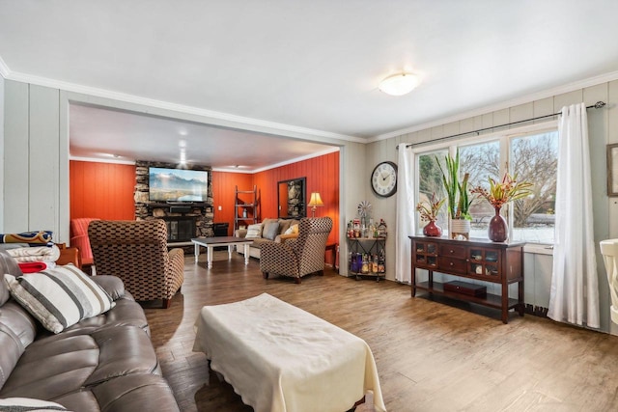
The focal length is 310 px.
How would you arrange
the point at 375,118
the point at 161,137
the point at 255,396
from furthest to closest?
the point at 161,137
the point at 375,118
the point at 255,396

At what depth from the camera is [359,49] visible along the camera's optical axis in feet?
7.99

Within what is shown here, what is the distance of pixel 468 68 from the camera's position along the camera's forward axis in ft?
9.00

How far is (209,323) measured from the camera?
2.07 m

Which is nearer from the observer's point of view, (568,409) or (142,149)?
(568,409)

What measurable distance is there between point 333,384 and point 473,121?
3677 millimetres

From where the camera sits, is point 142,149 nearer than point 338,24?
No

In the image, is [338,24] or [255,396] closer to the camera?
[255,396]

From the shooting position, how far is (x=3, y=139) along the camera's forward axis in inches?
108

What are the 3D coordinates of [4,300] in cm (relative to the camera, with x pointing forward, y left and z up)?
(169, 165, -51)

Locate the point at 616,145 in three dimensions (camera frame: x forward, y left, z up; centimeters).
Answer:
(283, -280, 55)

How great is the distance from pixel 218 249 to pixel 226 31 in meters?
7.33

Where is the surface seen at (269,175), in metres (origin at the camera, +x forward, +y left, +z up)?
(8.85, 1.11, 0.88)

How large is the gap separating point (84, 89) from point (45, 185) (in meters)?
1.03

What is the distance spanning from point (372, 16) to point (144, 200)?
7528mm

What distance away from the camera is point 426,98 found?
3.50 meters

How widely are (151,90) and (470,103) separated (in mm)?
3564

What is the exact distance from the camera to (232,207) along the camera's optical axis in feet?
31.0

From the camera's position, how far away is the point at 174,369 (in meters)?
2.19

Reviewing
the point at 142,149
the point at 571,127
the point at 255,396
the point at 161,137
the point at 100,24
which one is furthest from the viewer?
the point at 142,149

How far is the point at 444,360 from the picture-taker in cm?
233

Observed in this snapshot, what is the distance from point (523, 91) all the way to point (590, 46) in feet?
2.90

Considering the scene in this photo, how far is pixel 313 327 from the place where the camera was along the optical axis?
6.22 feet
